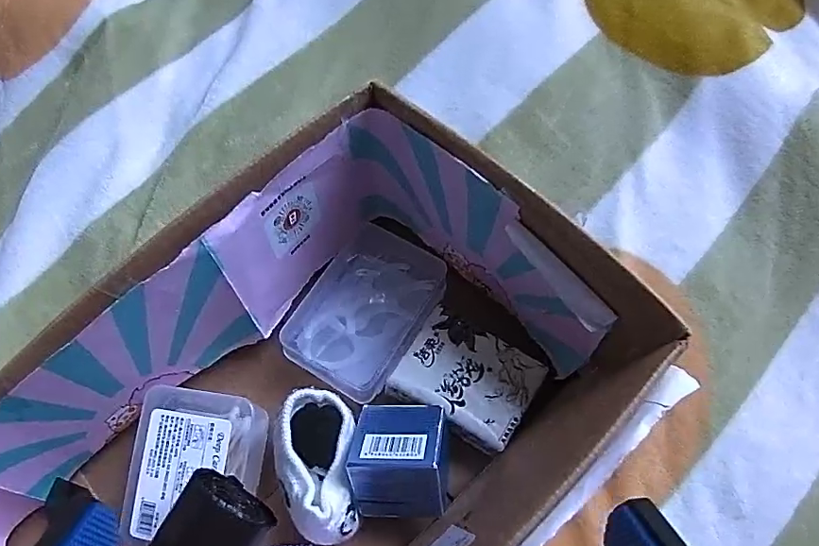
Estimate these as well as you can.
1. Would you mind estimating how wide the box at (395, 464) is?
0.041 m.
2. Tell me how far into the scene the box at (395, 464) sits, measured from the camera.
0.233 m.
